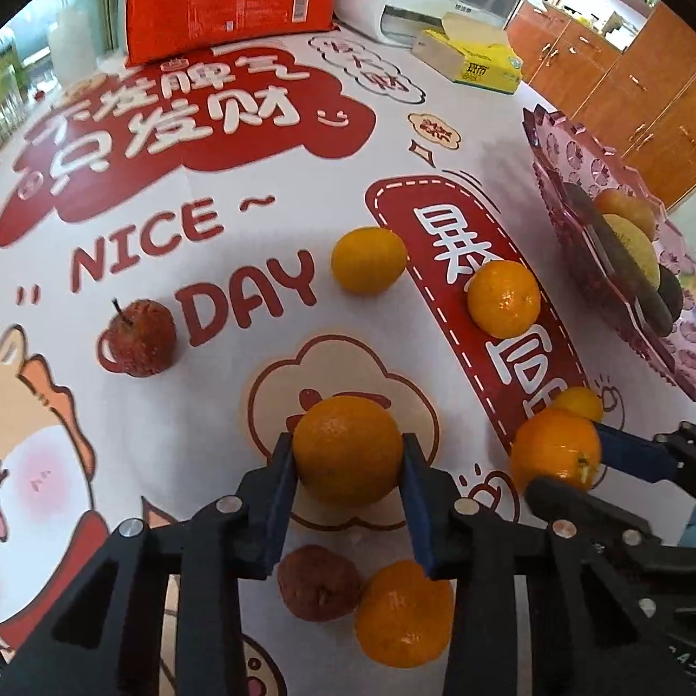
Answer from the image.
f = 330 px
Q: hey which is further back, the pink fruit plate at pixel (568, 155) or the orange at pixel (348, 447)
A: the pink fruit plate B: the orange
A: A
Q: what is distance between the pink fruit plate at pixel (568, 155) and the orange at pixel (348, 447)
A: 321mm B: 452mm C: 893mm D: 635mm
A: A
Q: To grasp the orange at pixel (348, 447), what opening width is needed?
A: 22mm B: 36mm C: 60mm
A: B
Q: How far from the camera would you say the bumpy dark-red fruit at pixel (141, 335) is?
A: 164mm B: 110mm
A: B
